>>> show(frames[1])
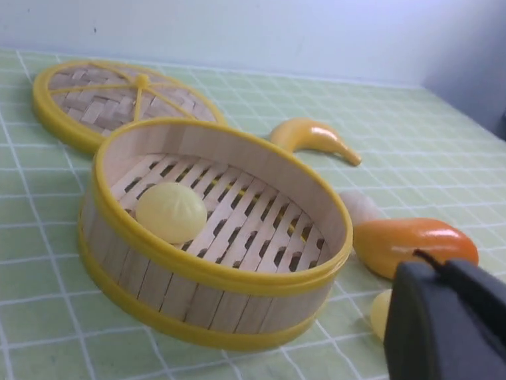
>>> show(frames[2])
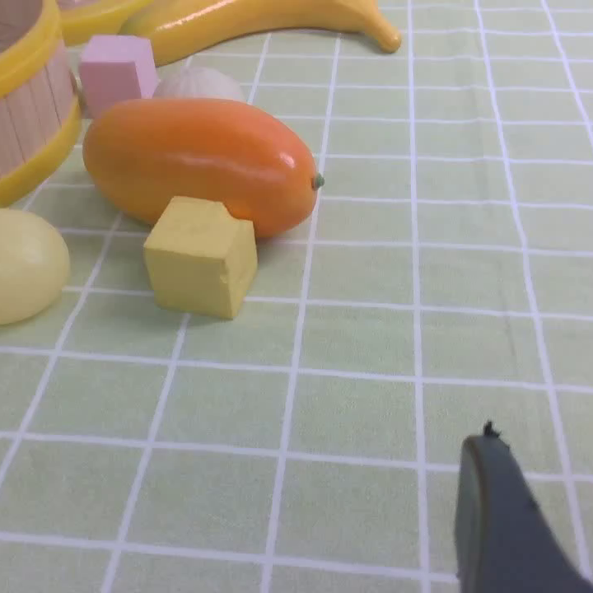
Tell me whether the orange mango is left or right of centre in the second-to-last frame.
Right
